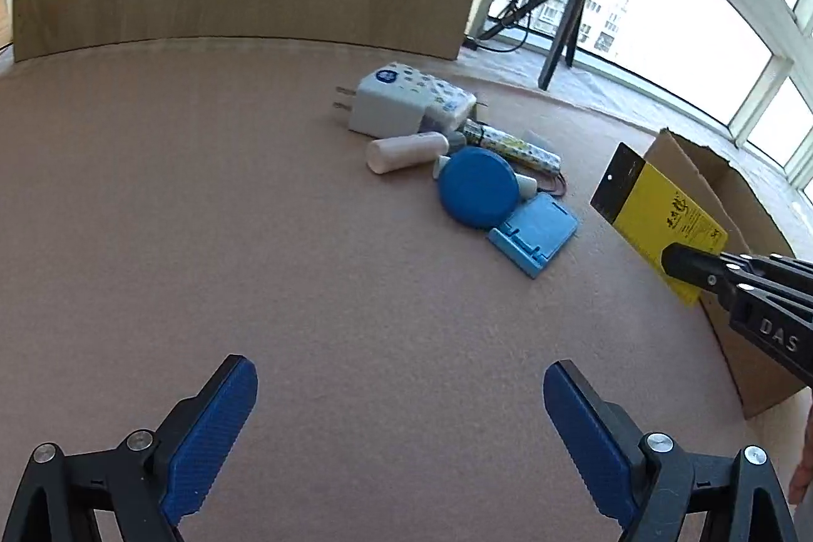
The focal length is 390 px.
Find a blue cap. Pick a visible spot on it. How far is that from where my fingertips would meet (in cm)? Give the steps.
Where the fingertips would meet: pixel (400, 350), depth ~ 13.1 cm
Blue cap: pixel (477, 186), depth ~ 21.2 cm
Forward = object depth - fingertip depth = 21.2 - 13.1 = 8.1 cm
Right of the fingertips ~ 4.3 cm
Down from the fingertips ~ -7.0 cm
Straight-line distance = sqrt(forward**2 + right**2 + down**2) = sqrt(8.1**2 + 4.3**2 + (-7.0)**2) = 11.5 cm
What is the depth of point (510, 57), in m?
0.470
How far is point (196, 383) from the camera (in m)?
0.127
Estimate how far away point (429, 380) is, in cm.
15.4
